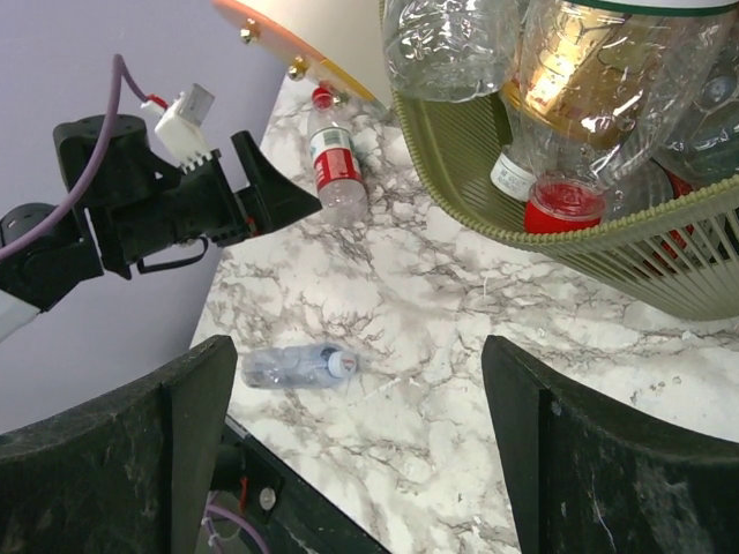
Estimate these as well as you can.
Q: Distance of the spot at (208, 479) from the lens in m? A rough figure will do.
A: Approx. 0.12 m
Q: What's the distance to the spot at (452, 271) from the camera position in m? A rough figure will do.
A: Approx. 0.57 m
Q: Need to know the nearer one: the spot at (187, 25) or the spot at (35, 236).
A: The spot at (35, 236)
